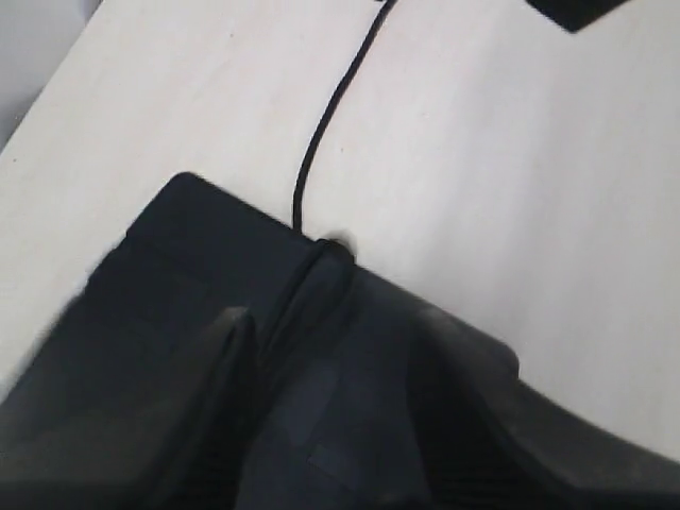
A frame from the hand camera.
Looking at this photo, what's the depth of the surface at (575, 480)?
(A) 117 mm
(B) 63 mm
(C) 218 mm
B

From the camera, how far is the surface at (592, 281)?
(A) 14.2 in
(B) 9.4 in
A

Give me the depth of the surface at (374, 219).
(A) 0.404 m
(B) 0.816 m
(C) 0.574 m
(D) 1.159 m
A

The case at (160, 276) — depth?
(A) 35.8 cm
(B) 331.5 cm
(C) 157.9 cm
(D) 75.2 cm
A

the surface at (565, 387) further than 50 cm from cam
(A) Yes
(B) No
B

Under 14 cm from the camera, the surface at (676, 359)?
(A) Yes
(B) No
B

